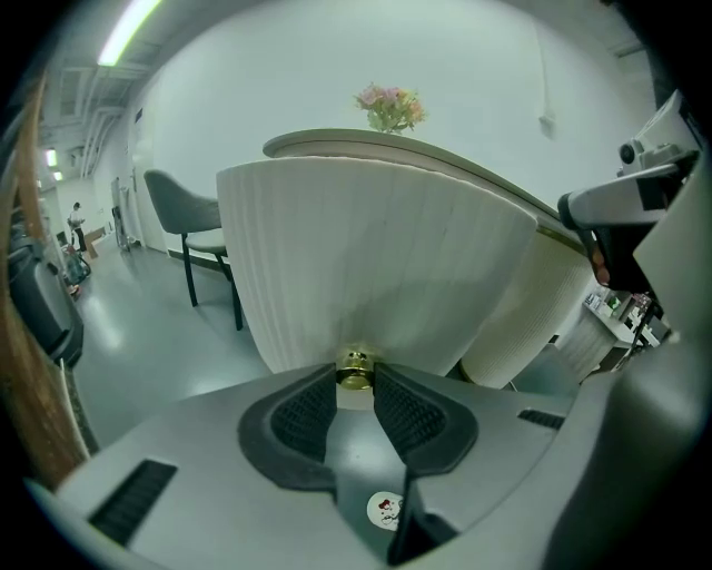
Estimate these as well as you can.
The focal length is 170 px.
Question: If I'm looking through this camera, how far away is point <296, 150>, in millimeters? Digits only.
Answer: 216

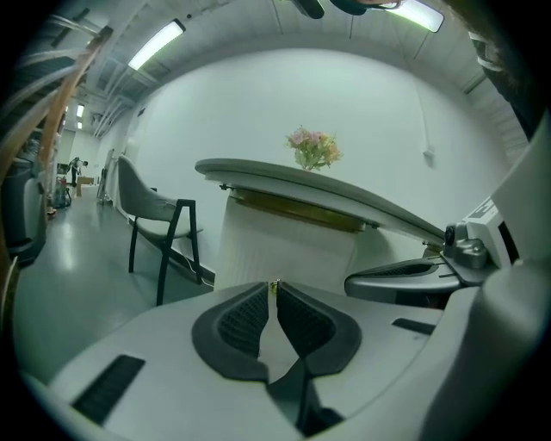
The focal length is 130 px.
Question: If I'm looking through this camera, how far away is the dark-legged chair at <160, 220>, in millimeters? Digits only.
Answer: 522

